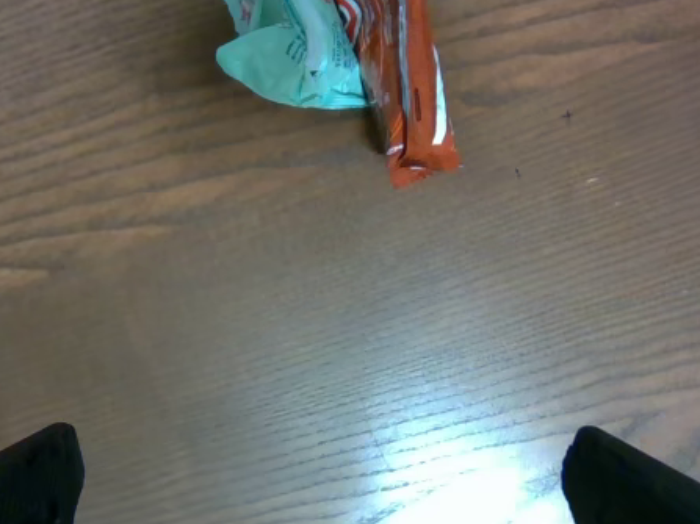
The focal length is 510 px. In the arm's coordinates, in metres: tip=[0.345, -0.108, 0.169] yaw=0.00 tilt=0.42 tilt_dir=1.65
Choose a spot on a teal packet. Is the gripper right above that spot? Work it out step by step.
Teal packet: at (288, 57)
Going straight down, the gripper lands at: (327, 325)
Gap right in the image ≈ -0.018 m
Gap up in the image ≈ 0.125 m
Image right, in the arm's axes = (cos(yaw), sin(yaw)) = (cos(0.00), sin(0.00)) = (1.000, 0.000)
Image up, in the arm's axes = (-sin(yaw), cos(yaw)) = (0.000, 1.000)
Move = gap right * image right + gap up * image up = -0.018 * (1.000, 0.000) + 0.125 * (0.000, 1.000) = (-0.018, 0.125) m
Goal = tip + move = (0.345, -0.108) + (-0.018, 0.125) = (0.327, 0.017) m
Distance to move = sqrt((-0.018)^2 + 0.125^2) = 0.126 m
Lined up (within 0.02 m)? 0.126 >= 0.02, so no
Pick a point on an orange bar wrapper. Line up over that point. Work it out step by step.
Orange bar wrapper: at (386, 21)
Going straight down, the gripper lands at: (327, 325)
Gap right in the image ≈ 0.026 m
Gap up in the image ≈ 0.147 m
Image right, in the arm's axes = (cos(yaw), sin(yaw)) = (cos(0.00), sin(0.00)) = (1.000, 0.000)
Image up, in the arm's axes = (-sin(yaw), cos(yaw)) = (0.000, 1.000)
Move = gap right * image right + gap up * image up = 0.026 * (1.000, 0.000) + 0.147 * (0.000, 1.000) = (0.026, 0.147) m
Goal = tip + move = (0.345, -0.108) + (0.026, 0.147) = (0.371, 0.039) m
Distance to move = sqrt(0.026^2 + 0.147^2) = 0.149 m
Lined up already (within 0.02 m)? 0.149 >= 0.02, so no
